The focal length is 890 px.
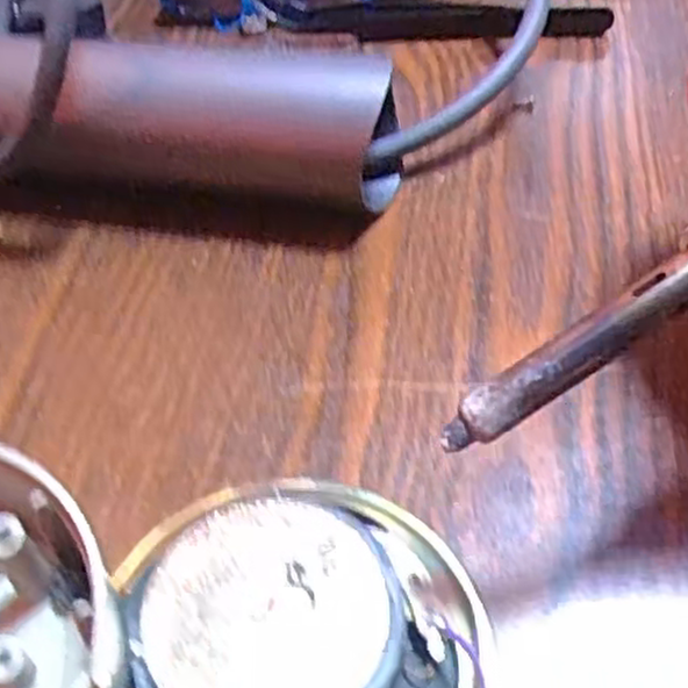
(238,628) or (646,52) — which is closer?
(238,628)

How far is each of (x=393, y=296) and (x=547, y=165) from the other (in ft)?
0.218

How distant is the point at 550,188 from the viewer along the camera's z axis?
245mm

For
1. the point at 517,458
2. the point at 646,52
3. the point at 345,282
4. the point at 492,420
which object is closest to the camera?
the point at 492,420

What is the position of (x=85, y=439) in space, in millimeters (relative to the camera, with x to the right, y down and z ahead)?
(-58, 21, 196)

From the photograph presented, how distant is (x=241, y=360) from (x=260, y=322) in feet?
0.043

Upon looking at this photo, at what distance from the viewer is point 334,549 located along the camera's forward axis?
0.492 feet

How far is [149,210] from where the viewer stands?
0.802 ft

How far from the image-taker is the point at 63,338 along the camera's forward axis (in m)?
0.217

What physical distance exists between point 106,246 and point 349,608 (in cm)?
13.4

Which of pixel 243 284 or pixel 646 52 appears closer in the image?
pixel 243 284

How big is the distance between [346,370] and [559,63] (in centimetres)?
14.0

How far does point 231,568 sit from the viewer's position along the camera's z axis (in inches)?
5.78

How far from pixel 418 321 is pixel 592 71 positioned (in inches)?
4.74

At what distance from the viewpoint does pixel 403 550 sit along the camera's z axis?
16.5 cm

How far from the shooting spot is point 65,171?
243 mm

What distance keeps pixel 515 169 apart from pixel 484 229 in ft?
0.087

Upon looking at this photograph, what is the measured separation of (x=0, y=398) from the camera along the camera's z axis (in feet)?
0.674

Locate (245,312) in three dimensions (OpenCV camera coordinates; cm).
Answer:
(-2.4, -0.8, 21.8)

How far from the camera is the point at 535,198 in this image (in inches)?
9.54

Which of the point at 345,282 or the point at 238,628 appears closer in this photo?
the point at 238,628

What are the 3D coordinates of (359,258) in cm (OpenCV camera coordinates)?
(0.4, -2.2, 23.1)

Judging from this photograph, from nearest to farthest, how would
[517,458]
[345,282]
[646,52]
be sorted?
[517,458] → [345,282] → [646,52]
